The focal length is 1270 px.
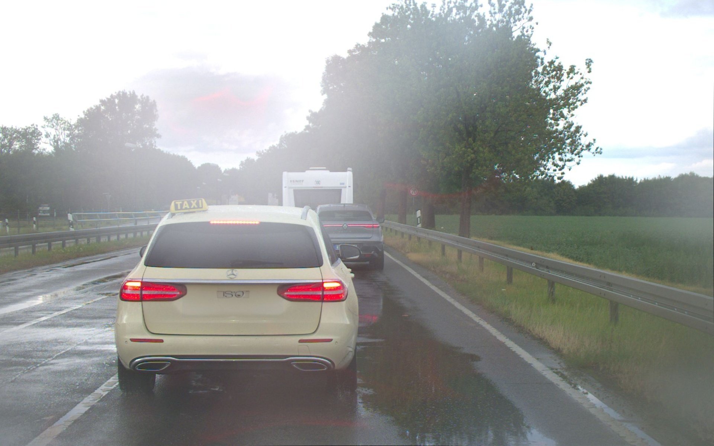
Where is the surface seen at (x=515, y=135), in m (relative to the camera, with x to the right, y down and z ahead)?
(7.29, -3.75, 57.57)

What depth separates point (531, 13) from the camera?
182 ft

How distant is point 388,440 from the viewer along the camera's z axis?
8226mm

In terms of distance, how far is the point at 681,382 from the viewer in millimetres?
10147

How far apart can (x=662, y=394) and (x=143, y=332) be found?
3.98 meters

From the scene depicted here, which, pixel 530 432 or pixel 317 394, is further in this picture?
pixel 317 394

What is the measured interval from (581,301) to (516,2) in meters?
39.7

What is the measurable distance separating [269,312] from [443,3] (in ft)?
171

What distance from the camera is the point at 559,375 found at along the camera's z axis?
11.2 m

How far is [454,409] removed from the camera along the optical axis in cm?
919

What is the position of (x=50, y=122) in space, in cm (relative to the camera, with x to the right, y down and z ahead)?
(-797, -250, 3332)

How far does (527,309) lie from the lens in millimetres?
16760

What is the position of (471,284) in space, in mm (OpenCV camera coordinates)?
(2046, 1158, 22321)

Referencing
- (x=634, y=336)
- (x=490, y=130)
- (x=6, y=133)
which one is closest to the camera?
(x=634, y=336)

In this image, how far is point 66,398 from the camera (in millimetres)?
9948

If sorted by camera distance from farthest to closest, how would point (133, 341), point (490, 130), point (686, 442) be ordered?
1. point (490, 130)
2. point (133, 341)
3. point (686, 442)

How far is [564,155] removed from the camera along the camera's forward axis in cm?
5646

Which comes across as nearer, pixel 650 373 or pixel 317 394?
pixel 317 394

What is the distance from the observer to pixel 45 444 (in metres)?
8.09

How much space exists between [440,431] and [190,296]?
1.96 meters

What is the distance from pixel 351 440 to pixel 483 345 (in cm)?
526

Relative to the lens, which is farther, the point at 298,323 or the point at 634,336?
the point at 634,336

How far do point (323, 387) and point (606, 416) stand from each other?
2.05 m
